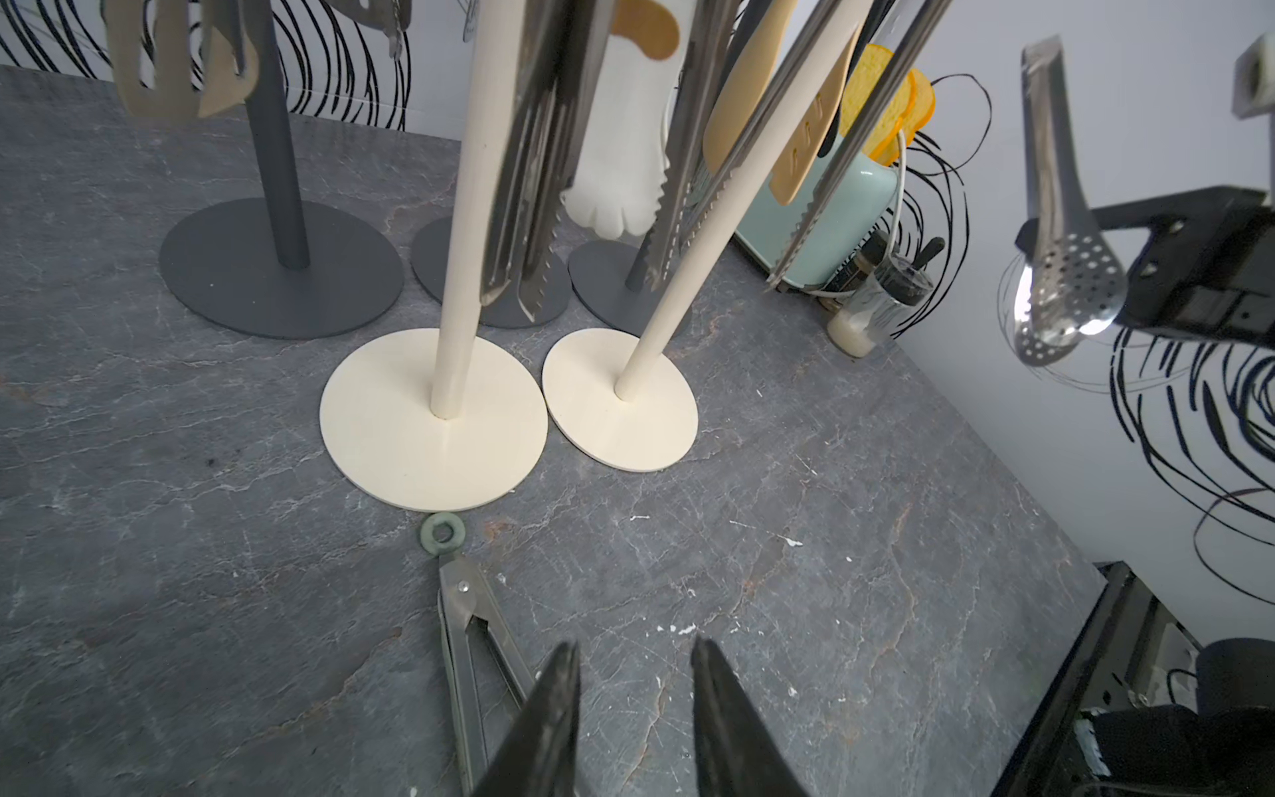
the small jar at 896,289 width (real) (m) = 0.062
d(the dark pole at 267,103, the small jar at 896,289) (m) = 0.572
